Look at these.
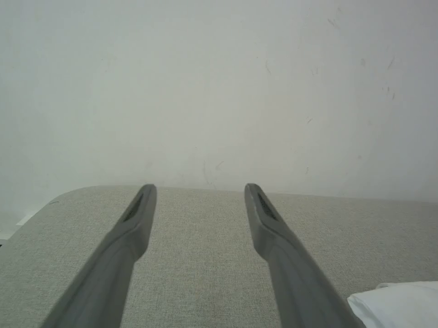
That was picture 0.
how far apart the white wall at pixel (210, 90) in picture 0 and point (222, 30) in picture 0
11.9 centimeters.
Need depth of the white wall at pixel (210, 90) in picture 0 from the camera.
50.0 centimeters.
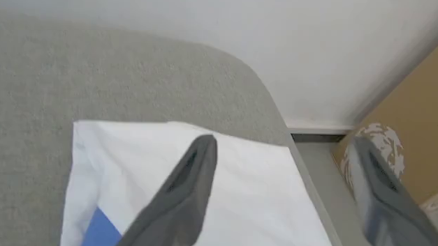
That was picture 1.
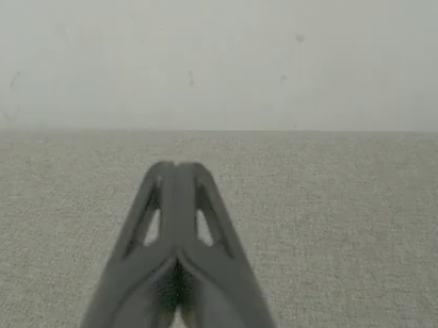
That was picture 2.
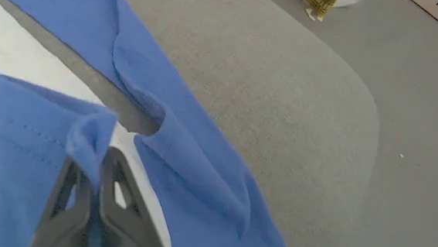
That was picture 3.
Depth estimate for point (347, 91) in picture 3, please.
50.9 centimeters.
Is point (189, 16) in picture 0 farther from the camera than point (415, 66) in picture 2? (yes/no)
No.
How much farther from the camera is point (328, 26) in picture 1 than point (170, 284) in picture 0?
38.9 centimeters.
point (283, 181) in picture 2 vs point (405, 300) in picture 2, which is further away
Point (283, 181) in picture 2.
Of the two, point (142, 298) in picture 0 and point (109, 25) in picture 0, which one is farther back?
Point (109, 25) in picture 0.
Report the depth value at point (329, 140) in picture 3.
43.1 centimeters.
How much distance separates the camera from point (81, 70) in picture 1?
31.2 centimeters.
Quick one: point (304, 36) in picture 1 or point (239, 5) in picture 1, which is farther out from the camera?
Point (304, 36) in picture 1.
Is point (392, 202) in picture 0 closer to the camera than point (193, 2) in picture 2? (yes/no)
Yes.
